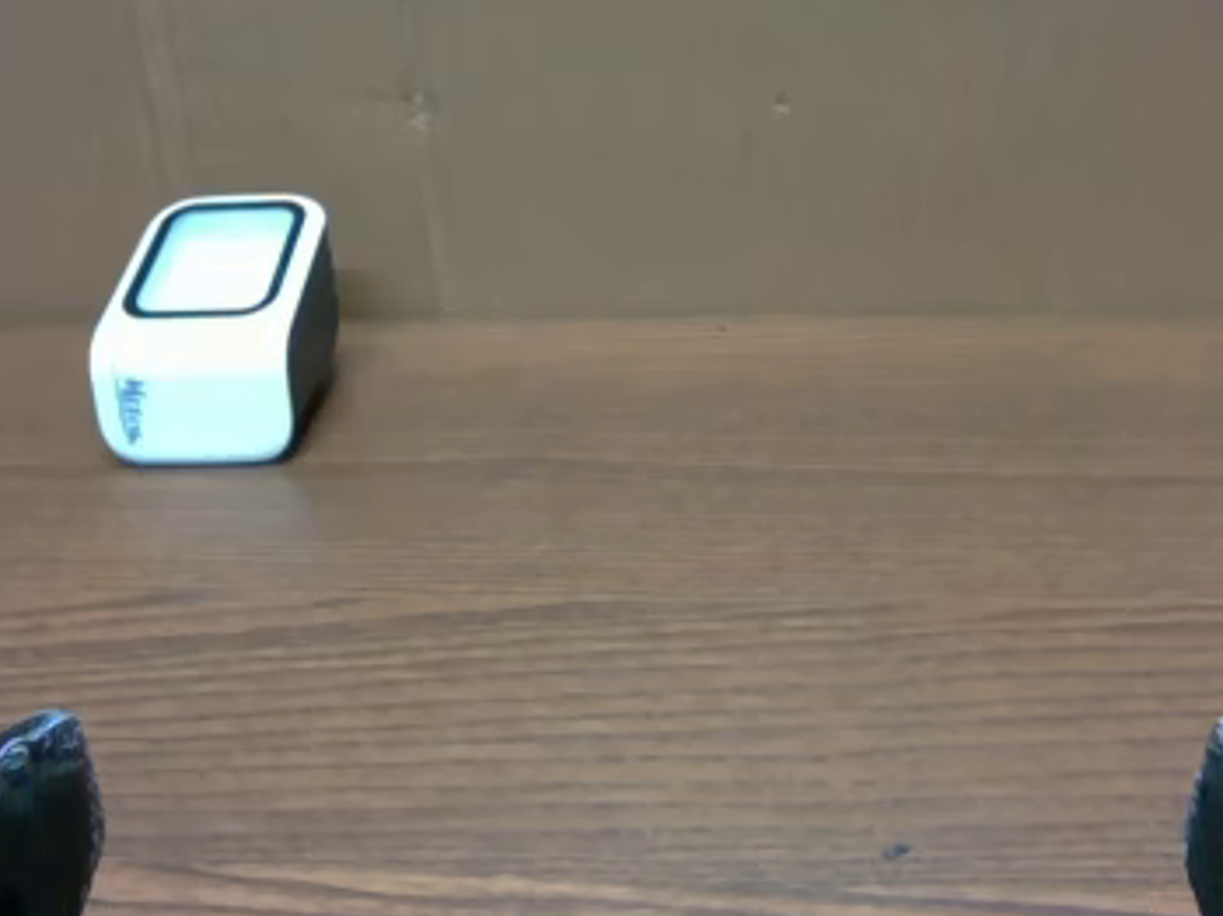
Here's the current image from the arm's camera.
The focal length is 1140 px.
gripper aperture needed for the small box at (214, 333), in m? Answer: It measures about 0.106 m.
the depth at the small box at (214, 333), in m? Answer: The small box at (214, 333) sits about 0.497 m away.
